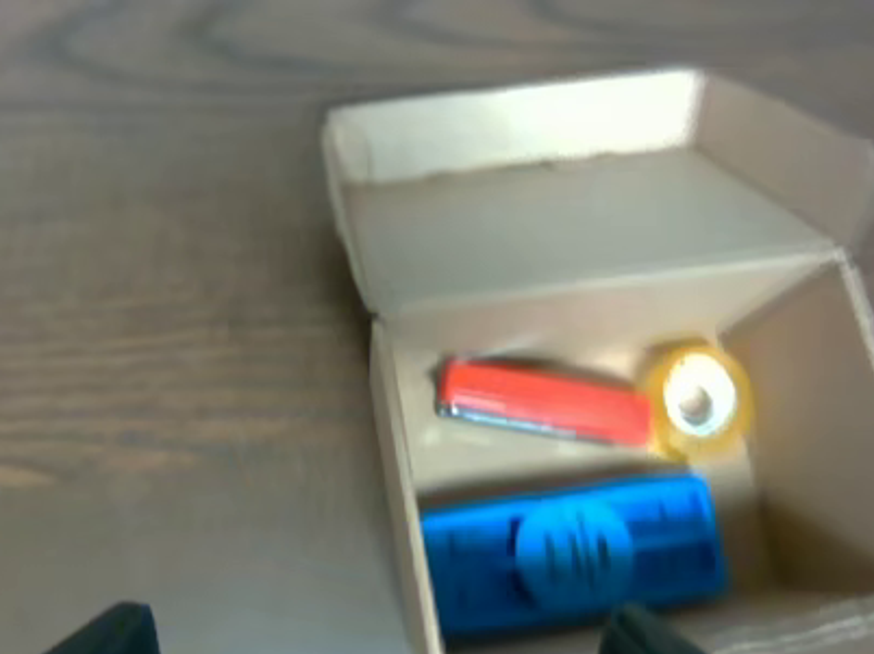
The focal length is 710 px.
[request] In the frame, which way do you look from the blue magnetic whiteboard duster to find the tape roll: down or up?
[reply] up
[request] left or right: which way should the tape roll move to be centred horizontally in the shot?
[reply] left
[request] The blue magnetic whiteboard duster is the target. Which way does the tape roll have to move in the image to reach it, right or left?
[reply] left
[request] Moving the gripper 50cm ahead, are its fingertips left short of the tape roll?
[reply] No.
[request] Does moving the gripper forward 40cm result in the fingertips stopping short of the blue magnetic whiteboard duster?
[reply] No.
